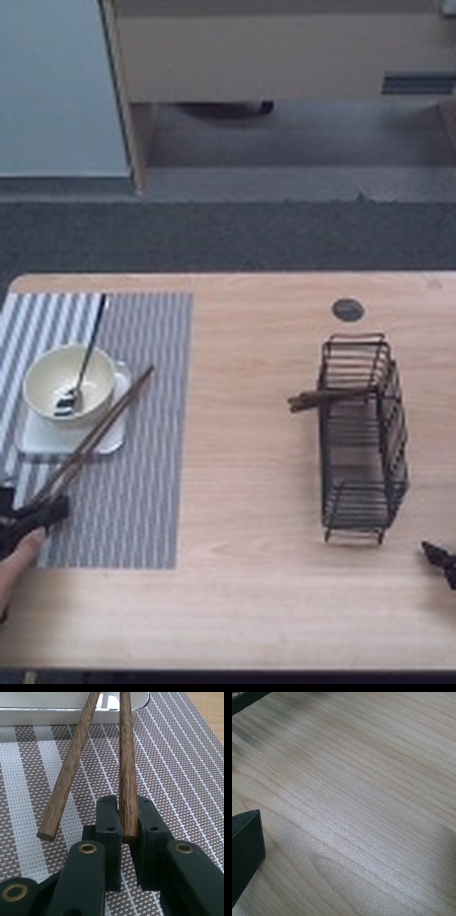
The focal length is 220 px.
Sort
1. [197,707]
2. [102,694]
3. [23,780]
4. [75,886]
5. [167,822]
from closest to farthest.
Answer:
[75,886]
[23,780]
[167,822]
[102,694]
[197,707]

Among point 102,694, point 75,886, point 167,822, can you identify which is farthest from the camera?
point 102,694

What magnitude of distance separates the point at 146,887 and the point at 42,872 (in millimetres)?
48

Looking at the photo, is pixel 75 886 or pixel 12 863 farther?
pixel 12 863

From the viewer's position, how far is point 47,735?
137 millimetres

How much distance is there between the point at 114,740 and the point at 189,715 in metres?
0.10

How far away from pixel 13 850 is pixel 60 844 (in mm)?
22

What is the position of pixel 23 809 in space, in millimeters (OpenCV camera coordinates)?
(-45, 3, 109)

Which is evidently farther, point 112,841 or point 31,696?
point 31,696

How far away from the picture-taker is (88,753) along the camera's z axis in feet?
0.47

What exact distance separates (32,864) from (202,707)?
221mm

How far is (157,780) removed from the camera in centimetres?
15.4

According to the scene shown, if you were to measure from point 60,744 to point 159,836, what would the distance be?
9.3cm

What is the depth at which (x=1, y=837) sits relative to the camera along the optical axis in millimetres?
99

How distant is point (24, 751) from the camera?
0.13m

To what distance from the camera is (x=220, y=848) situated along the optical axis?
5.72 inches

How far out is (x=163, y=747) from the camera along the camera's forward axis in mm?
174

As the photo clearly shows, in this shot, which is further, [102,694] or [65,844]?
[102,694]

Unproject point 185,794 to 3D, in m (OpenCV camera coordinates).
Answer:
(0.052, -0.007, 0.157)

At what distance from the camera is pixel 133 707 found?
170 mm

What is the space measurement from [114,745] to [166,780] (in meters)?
0.04

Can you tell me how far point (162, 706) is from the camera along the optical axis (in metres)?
0.20

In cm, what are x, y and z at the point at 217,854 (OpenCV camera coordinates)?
(6.6, 3.2, 14.2)
